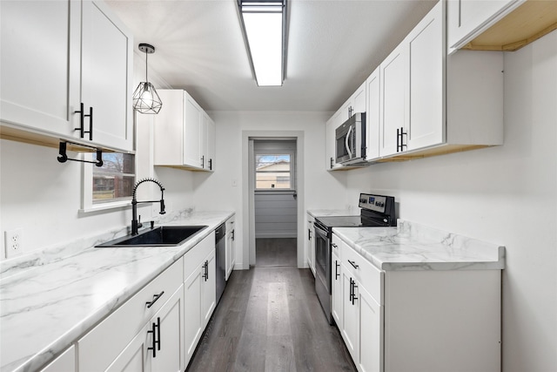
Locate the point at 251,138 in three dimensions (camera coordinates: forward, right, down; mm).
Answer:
(3928, -422, -723)

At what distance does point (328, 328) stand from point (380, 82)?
2.08 metres

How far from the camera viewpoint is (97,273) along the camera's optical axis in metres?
1.09

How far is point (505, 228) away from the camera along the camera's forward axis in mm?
1223

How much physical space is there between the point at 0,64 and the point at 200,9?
1.15 metres

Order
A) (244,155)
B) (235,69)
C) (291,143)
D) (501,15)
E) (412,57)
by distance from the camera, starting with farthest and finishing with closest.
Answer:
1. (291,143)
2. (244,155)
3. (235,69)
4. (412,57)
5. (501,15)

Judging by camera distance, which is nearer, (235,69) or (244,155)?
(235,69)

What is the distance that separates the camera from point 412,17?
66.5 inches

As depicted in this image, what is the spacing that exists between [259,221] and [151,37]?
4537 millimetres

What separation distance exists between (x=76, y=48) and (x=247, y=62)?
4.72 feet

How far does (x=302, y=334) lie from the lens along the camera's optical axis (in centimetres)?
215

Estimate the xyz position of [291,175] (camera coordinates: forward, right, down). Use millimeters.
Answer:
(5980, 316, -245)

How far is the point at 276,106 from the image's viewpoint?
11.8 ft

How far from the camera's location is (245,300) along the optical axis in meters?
2.76

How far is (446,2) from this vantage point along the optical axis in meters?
1.19

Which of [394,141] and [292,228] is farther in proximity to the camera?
[292,228]

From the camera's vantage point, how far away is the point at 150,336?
45.4 inches

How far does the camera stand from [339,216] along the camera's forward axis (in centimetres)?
302

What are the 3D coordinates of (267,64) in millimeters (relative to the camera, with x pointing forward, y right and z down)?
(2215, -94, -1057)

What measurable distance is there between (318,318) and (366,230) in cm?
101

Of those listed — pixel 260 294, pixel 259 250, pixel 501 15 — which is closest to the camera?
pixel 501 15

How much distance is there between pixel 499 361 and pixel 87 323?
1743 millimetres

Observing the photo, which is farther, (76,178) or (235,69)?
(235,69)
